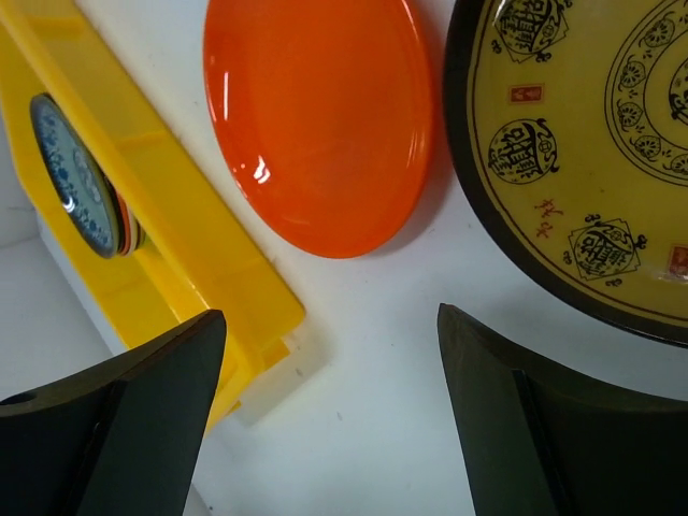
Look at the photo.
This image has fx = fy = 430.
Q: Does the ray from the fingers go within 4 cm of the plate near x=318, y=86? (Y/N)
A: Y
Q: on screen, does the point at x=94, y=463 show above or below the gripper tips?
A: below
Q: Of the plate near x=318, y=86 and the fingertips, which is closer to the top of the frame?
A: the plate near x=318, y=86
